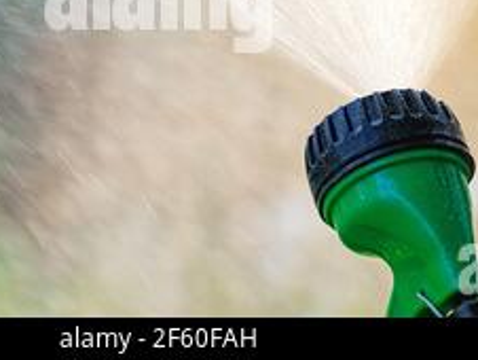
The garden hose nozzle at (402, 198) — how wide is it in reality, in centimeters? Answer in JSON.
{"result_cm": 5.8}
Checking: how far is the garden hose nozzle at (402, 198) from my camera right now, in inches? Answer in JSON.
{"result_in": 24.2}
